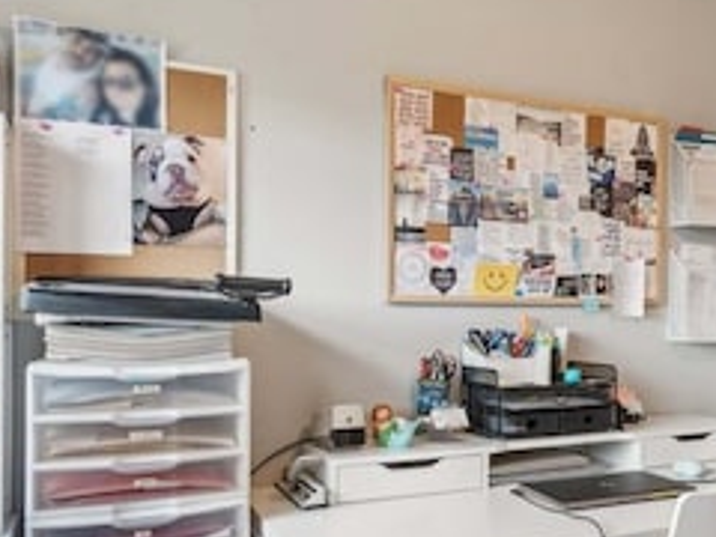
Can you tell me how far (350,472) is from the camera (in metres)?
1.78

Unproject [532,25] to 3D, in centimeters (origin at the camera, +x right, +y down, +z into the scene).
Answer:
(56, -74, 240)

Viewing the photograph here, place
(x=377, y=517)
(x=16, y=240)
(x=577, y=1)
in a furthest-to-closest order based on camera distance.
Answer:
(x=577, y=1) → (x=16, y=240) → (x=377, y=517)

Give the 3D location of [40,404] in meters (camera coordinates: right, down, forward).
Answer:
(-0.59, 0.28, 1.66)

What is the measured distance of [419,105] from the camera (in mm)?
2260

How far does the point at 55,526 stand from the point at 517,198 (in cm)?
146

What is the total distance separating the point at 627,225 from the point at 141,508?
5.42 feet

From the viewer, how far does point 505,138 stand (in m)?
2.33

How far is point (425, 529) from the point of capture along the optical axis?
1534mm

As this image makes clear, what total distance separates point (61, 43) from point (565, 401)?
1467mm

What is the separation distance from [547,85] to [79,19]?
4.12 ft

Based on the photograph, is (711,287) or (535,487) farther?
(711,287)

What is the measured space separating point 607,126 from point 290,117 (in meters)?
1.00

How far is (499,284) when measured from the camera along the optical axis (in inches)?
90.3

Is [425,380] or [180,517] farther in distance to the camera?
[425,380]

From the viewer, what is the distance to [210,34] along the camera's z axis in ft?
7.03

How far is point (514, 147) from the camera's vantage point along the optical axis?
7.66 feet

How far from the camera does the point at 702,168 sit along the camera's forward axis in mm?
2465

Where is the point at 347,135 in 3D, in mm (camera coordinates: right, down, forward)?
(3, -350, 2211)

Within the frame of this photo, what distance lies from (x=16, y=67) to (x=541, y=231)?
138cm

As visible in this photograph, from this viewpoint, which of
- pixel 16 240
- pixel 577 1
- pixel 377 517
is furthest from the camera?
pixel 577 1

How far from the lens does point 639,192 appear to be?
2.45 metres

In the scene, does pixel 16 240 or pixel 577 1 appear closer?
pixel 16 240
